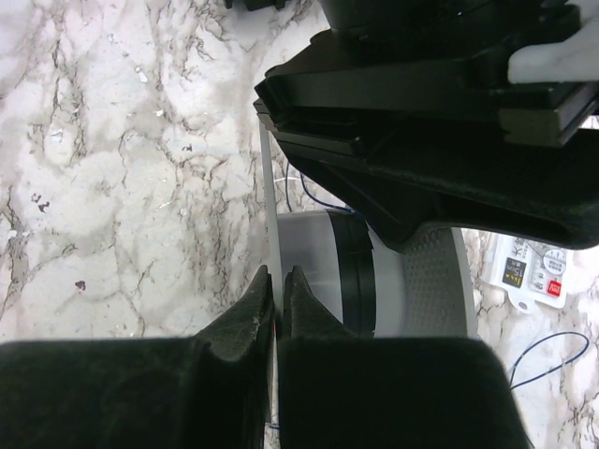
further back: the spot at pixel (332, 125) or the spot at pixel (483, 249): the spot at pixel (483, 249)
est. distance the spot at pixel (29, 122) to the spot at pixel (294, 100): 13.7 inches
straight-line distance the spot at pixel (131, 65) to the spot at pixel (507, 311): 17.1 inches
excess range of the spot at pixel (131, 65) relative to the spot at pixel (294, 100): 9.8 inches
